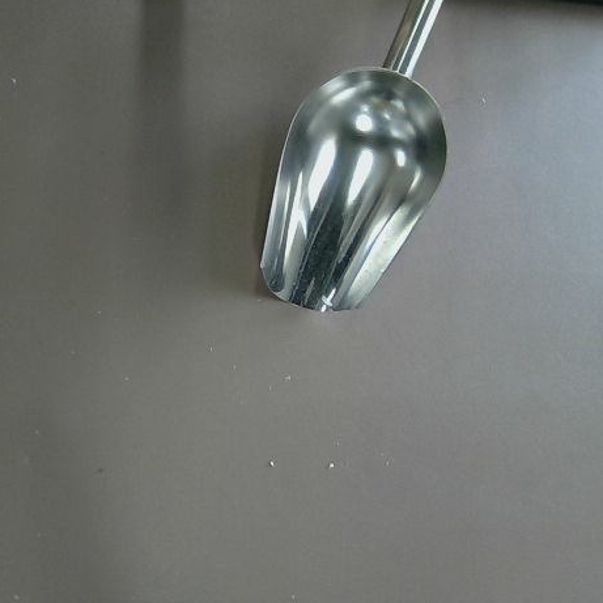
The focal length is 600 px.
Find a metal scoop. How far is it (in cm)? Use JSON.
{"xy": [361, 165], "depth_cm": 36.6}
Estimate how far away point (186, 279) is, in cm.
37.6
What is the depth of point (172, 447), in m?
0.38
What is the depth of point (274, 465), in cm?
38.5
